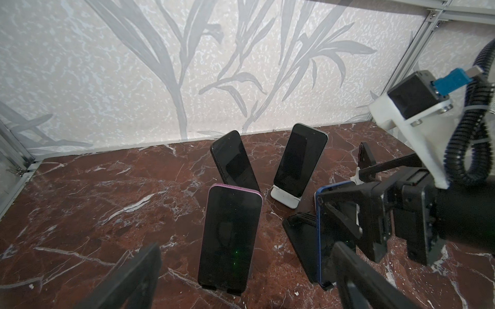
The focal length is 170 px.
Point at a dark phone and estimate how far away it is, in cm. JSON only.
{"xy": [306, 143], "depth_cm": 35.2}
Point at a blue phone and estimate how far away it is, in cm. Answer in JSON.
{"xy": [327, 235], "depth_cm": 25.8}
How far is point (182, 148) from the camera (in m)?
0.503
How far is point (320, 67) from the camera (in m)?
0.572
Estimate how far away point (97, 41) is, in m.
0.362
